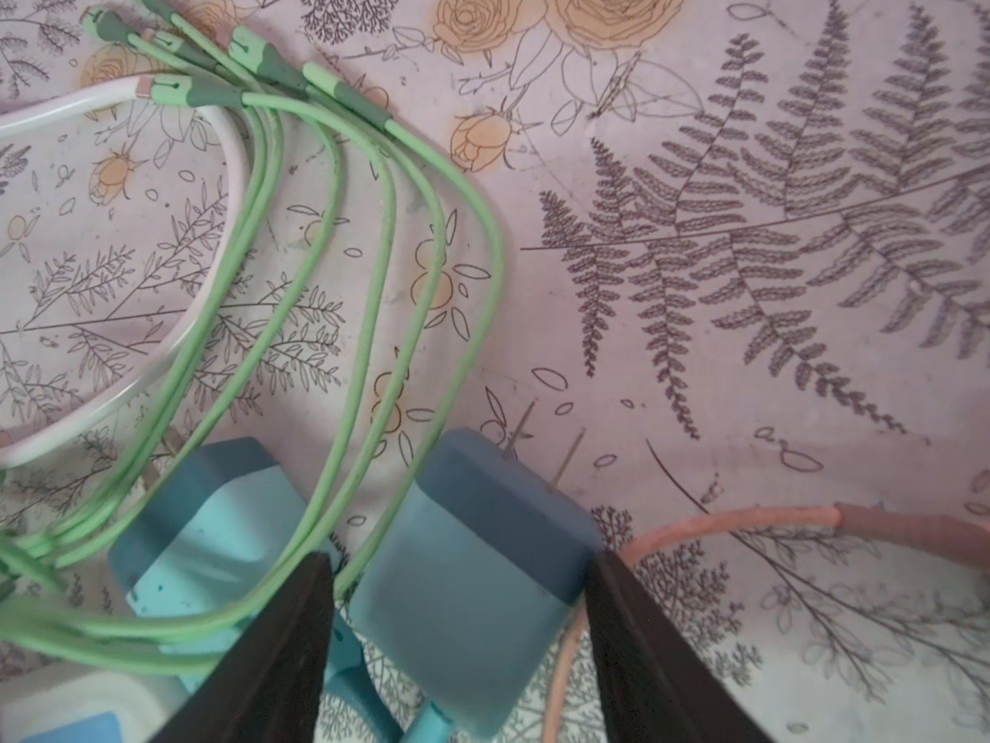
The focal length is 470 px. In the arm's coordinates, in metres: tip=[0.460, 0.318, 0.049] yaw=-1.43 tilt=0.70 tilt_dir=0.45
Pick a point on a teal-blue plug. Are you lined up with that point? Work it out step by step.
Teal-blue plug: pixel (470, 593)
Going straight down, the gripper lands at: (467, 577)
Error right in the picture ≈ 0.001 m
Error up in the picture ≈ -0.002 m
Picture right, in the arm's axes = (cos(yaw), sin(yaw)) = (cos(-1.43), sin(-1.43)) = (0.140, -0.990)
Picture up, in the arm's axes = (-sin(yaw), cos(yaw)) = (0.990, 0.140)
Move = error right × picture right + error up × picture up = 0.001 × (0.140, -0.990) + (-0.002) × (0.990, 0.140) = (-0.002, -0.001) m
Target = tip + move = (0.460, 0.318) + (-0.002, -0.001) = (0.458, 0.317) m
Distance to move = √((-0.002)² + (-0.001)²) = 0.002 m
Lined up (within 0.02 m)? 0.002 < 0.02, so yes
